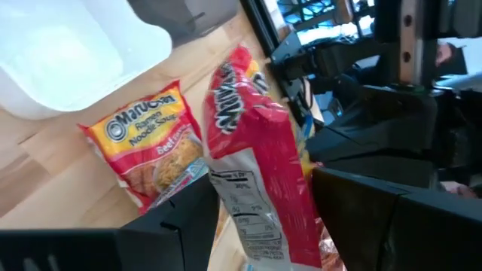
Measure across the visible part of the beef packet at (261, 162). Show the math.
True span ≈ 3.2 cm
Endpoints: (210, 177), (299, 152)
Apparent span = sqrt((299 - 210)^2 + (177 - 152)^2) = 92 px
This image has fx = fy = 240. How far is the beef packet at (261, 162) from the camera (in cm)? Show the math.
Depth = focal length * true span / apparent span = 240 * 3.2 / 92 = 8.3 cm
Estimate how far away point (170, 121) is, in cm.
29.4
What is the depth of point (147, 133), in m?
0.270
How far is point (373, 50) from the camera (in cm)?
47.5
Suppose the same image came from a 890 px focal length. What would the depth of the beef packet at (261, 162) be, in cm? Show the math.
Depth = focal length * true span / apparent span = 890 * 3.2 / 92 = 31.0 cm
